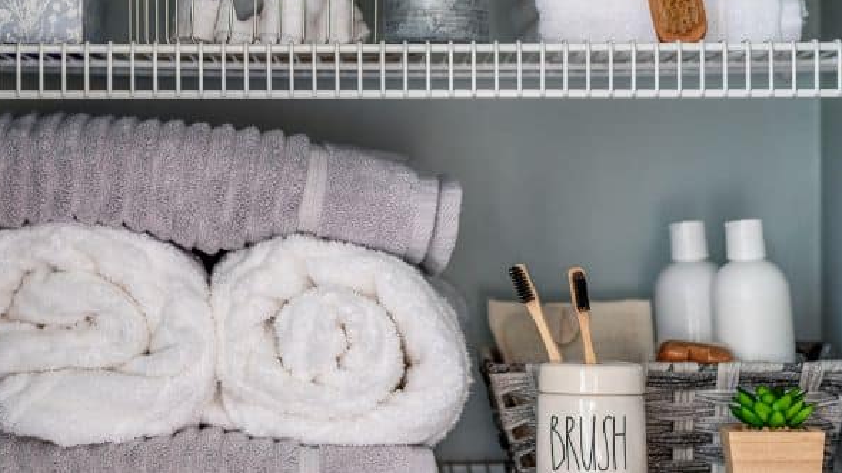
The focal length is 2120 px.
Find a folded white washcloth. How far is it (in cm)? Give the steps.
Location: (632, 10)
Endpoints: (535, 5), (804, 16)
Size in pixels = √((804 - 535)² + (16 - 5)²) = 269 px
Real size ≈ 26.8 cm
Depth = focal length · real size / size in pixels = 2120 · 26.8 / 269 = 211.2 cm
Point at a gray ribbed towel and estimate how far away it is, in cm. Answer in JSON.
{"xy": [186, 186], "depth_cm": 207.4}
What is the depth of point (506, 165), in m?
2.40
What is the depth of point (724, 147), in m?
2.40
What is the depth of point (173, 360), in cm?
204.4
